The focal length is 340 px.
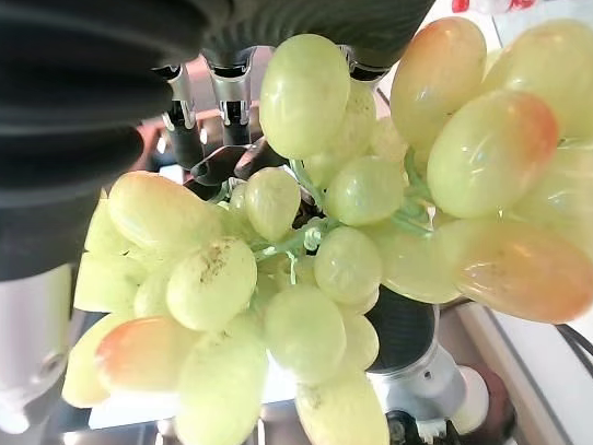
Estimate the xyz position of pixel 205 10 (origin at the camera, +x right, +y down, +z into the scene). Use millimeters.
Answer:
(-16, -38, 63)

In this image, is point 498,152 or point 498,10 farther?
point 498,10

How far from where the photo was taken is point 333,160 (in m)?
0.095

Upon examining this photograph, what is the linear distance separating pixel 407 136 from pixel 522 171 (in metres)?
0.031

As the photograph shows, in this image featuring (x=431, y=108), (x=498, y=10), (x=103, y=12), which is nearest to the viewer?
(x=103, y=12)

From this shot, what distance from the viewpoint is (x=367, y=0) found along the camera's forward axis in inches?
2.90

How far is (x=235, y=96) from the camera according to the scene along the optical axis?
162 mm

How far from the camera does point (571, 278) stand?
7.3 centimetres

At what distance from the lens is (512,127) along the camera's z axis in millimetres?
81

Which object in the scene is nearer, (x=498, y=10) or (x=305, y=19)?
(x=305, y=19)

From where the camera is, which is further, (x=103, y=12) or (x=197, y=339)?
(x=197, y=339)

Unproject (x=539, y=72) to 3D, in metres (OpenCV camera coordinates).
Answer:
(0.059, -0.036, 0.091)

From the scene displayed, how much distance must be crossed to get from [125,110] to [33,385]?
0.052m

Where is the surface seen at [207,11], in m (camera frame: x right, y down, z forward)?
(-0.016, -0.038, 0.064)

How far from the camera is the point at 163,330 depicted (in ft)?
0.235

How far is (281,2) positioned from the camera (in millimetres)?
70

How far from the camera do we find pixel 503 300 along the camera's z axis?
8.2 centimetres

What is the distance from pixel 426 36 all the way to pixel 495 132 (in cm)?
2.9

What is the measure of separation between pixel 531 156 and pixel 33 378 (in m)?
0.111

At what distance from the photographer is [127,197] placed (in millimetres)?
78

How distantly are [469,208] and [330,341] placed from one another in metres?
0.045

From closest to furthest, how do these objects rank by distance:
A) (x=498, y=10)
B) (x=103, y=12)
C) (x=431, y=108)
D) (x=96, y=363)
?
(x=103, y=12) → (x=96, y=363) → (x=431, y=108) → (x=498, y=10)
